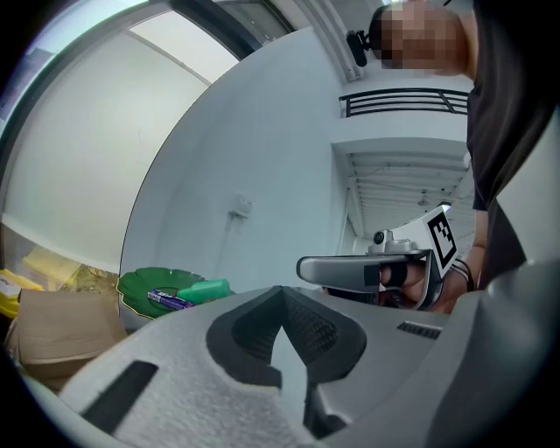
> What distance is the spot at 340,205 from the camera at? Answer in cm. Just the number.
193.6
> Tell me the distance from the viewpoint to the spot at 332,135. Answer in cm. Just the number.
137.0
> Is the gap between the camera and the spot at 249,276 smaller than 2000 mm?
Yes.
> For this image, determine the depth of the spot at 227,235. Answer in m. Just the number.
0.544
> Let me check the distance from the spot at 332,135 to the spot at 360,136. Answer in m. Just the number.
0.346
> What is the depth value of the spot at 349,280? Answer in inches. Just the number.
4.3
